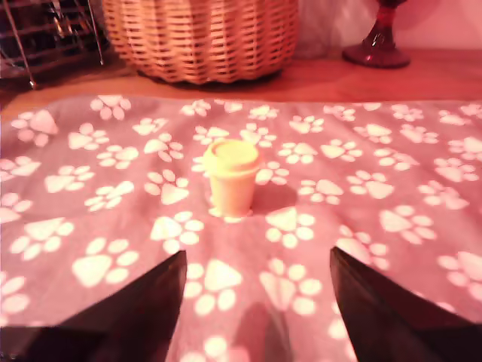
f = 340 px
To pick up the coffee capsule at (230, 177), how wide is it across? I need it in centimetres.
2.7
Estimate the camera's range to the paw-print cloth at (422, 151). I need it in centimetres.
28.6
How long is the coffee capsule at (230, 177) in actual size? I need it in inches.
1.9
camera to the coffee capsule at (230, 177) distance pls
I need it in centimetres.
19.2
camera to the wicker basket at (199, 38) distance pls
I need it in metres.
0.332
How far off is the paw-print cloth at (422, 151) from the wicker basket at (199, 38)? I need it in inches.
9.0
